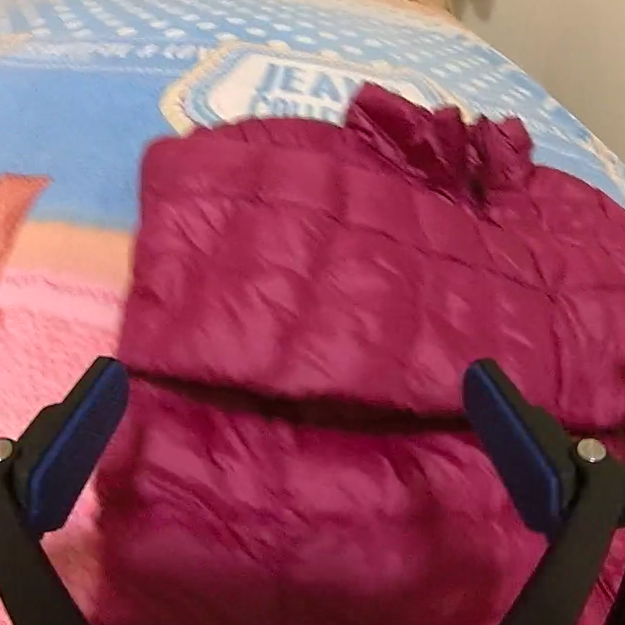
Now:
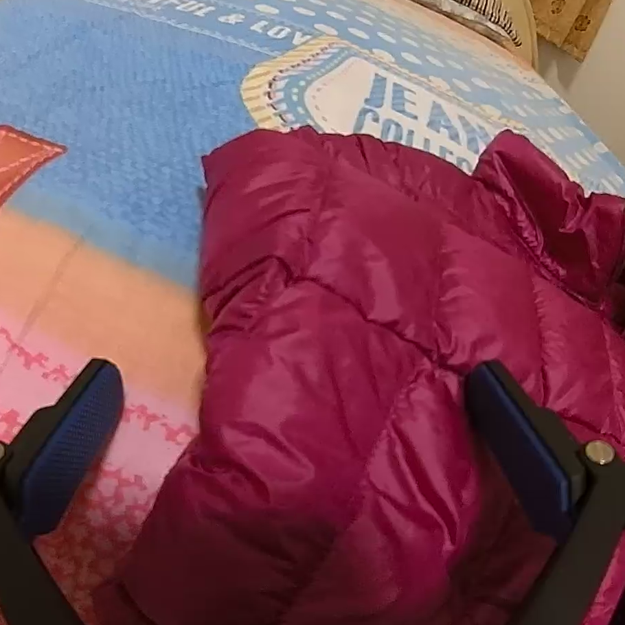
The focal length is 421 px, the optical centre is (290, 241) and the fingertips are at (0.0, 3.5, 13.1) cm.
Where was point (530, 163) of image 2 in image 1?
[378, 102]
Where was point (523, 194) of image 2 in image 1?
[380, 126]
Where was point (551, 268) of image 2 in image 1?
[414, 174]
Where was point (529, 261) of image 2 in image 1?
[393, 173]
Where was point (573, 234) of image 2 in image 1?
[421, 144]
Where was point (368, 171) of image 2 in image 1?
[241, 143]
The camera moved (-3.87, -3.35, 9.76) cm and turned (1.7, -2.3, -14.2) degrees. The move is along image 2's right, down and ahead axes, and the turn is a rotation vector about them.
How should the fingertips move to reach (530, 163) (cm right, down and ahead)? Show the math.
Match in image 1: (378, 102)
Lens distortion: too large to triangulate
Depth ≈ 23.1 cm
Right of the camera ≈ 15.1 cm
Down from the camera ≈ -5.0 cm
From the fingertips = (right, down, depth) − fingertips = (15.1, -5.0, 23.1) − (0.0, 3.5, 13.1) = (15.1, -8.5, 10.0) cm
Between the fingers? no
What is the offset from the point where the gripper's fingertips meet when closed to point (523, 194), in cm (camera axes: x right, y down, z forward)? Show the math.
Match in image 1: (380, 126)
Lens distortion: too large to triangulate
Depth ≈ 23.0 cm
Right of the camera ≈ 14.4 cm
Down from the camera ≈ -2.9 cm
From the fingertips = (right, down, depth) − fingertips = (14.4, -2.9, 23.0) − (0.0, 3.5, 13.1) = (14.4, -6.4, 9.9) cm
Between the fingers? no
